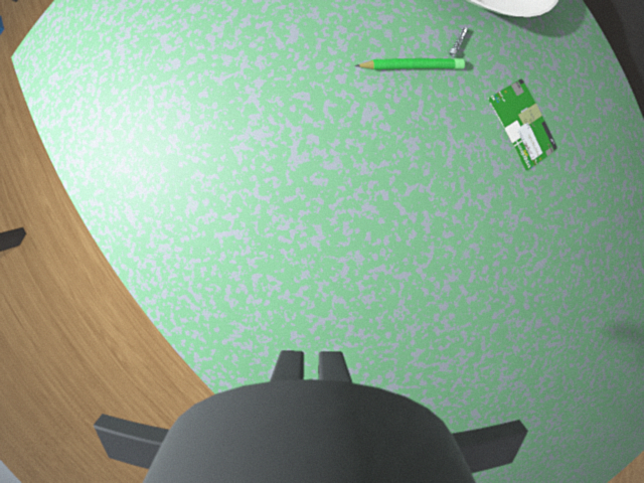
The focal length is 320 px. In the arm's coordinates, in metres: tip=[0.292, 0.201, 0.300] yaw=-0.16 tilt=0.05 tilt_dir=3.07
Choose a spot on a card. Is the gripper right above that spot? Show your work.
Card: at (523, 123)
Going straight down, the gripper lands at: (323, 243)
Error right in the image ≈ 0.204 m
Error up in the image ≈ 0.133 m
Image right, in the arm's axes = (cos(yaw), sin(yaw)) = (cos(-0.16), sin(-0.16)) = (0.987, -0.159)
Image up, in the arm's axes = (-sin(yaw), cos(yaw)) = (0.159, 0.987)
Move = error right × image right + error up × image up = 0.204 × (0.987, -0.159) + 0.133 × (0.159, 0.987) = (0.222, 0.099) m
Target = tip + move = (0.292, 0.201) + (0.222, 0.099) = (0.514, 0.300) m
Length of the move = √(0.222² + 0.099²) = 0.243 m
Lined up (within 0.02 m)? 0.243 ≥ 0.02, so no
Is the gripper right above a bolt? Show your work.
Bolt: at (458, 42)
Going straight down, the gripper lands at: (323, 243)
Error right in the image ≈ 0.127 m
Error up in the image ≈ 0.205 m
Image right, in the arm's axes = (cos(yaw), sin(yaw)) = (cos(-0.16), sin(-0.16)) = (0.987, -0.159)
Image up, in the arm's axes = (-sin(yaw), cos(yaw)) = (0.159, 0.987)
Move = error right × image right + error up × image up = 0.127 × (0.987, -0.159) + 0.205 × (0.159, 0.987) = (0.158, 0.182) m
Target = tip + move = (0.292, 0.201) + (0.158, 0.182) = (0.450, 0.383) m
Length of the move = √(0.158² + 0.182²) = 0.241 m
Lined up (within 0.02 m)? 0.241 ≥ 0.02, so no
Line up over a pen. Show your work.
Pen: at (413, 63)
Going straight down, the gripper lands at: (323, 243)
Error right in the image ≈ 0.078 m
Error up in the image ≈ 0.174 m
Image right, in the arm's axes = (cos(yaw), sin(yaw)) = (cos(-0.16), sin(-0.16)) = (0.987, -0.159)
Image up, in the arm's axes = (-sin(yaw), cos(yaw)) = (0.159, 0.987)
Move = error right × image right + error up × image up = 0.078 × (0.987, -0.159) + 0.174 × (0.159, 0.987) = (0.105, 0.159) m
Target = tip + move = (0.292, 0.201) + (0.105, 0.159) = (0.397, 0.360) m
Length of the move = √(0.105² + 0.159²) = 0.191 m
Lined up before the move (within 0.02 m)? 0.191 ≥ 0.02, so no
